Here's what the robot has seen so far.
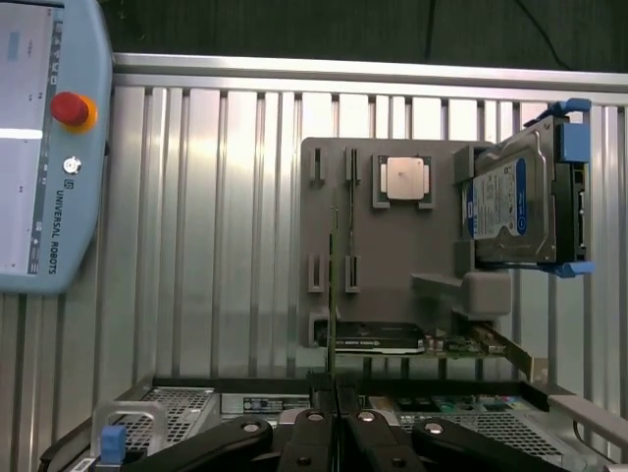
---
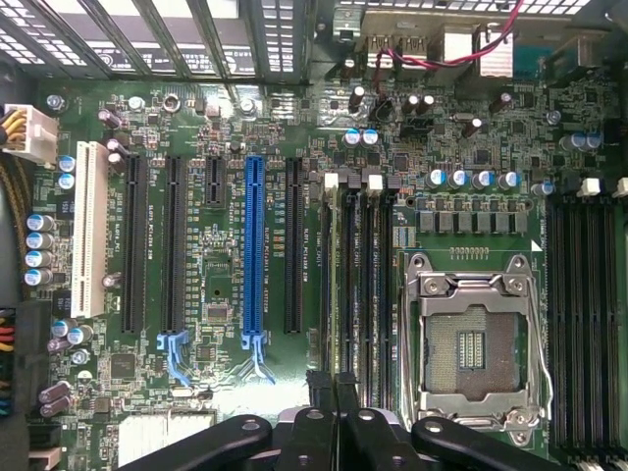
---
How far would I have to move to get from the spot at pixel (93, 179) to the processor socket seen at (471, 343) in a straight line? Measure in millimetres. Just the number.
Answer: 213
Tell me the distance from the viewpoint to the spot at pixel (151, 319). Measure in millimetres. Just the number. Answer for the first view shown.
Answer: 397
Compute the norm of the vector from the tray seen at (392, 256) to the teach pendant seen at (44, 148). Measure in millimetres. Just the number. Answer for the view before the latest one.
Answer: 358
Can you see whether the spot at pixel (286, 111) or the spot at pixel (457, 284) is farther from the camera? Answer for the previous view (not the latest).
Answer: spot at pixel (286, 111)
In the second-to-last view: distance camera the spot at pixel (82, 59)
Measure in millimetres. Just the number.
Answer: 368
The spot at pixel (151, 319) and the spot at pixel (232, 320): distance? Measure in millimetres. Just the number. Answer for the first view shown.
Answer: 83
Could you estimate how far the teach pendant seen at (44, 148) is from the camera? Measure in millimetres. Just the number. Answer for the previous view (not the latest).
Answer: 366
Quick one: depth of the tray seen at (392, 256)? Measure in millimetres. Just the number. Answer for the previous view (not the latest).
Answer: 401
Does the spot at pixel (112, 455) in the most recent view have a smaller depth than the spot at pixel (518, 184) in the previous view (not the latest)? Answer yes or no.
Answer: yes
